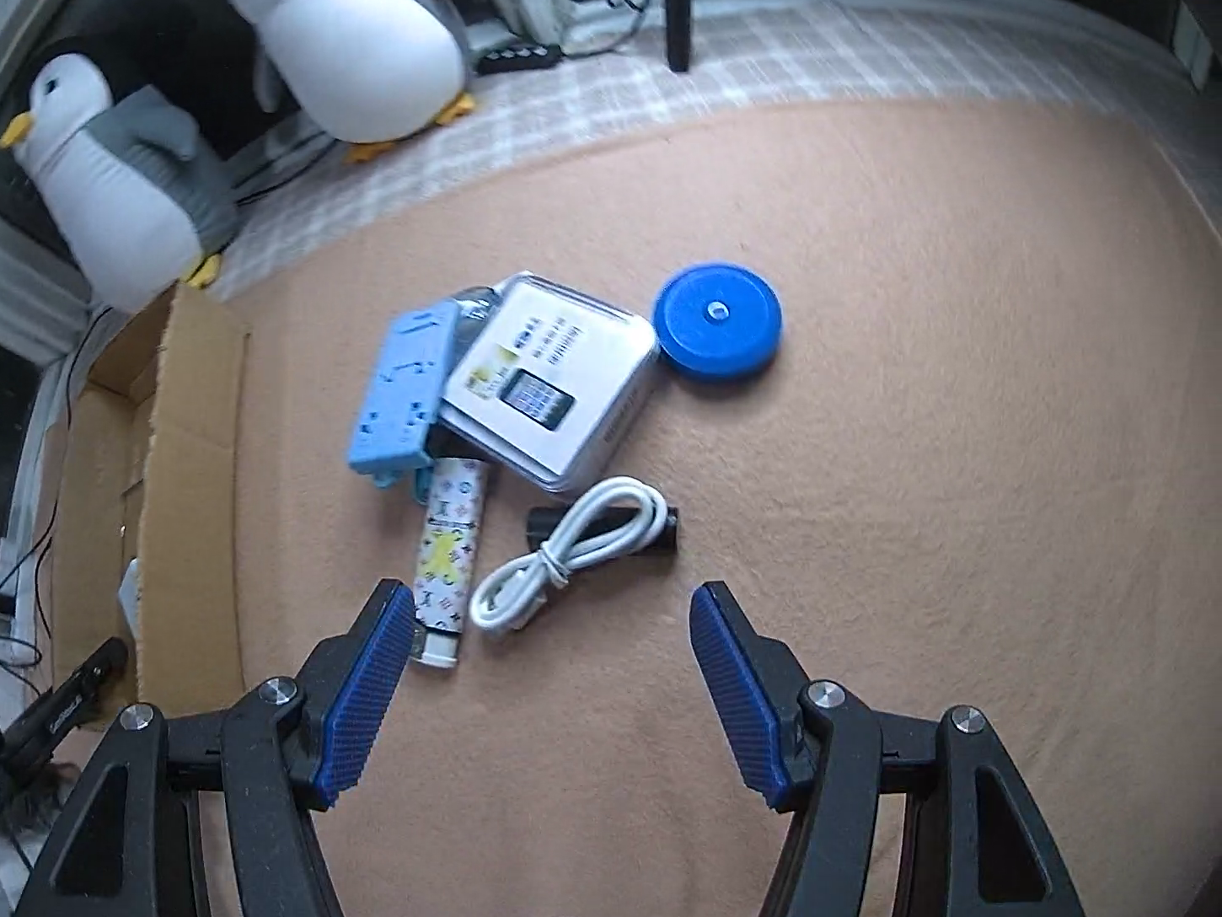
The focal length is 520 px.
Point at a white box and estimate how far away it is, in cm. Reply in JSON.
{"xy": [543, 383], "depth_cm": 18.4}
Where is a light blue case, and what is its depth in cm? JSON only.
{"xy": [404, 395], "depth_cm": 19.4}
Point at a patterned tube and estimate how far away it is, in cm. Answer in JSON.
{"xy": [452, 560], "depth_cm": 19.0}
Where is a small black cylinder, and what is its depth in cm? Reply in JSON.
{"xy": [667, 541], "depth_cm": 16.5}
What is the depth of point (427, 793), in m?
0.173
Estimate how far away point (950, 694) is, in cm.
12.5
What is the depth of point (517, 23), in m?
0.297
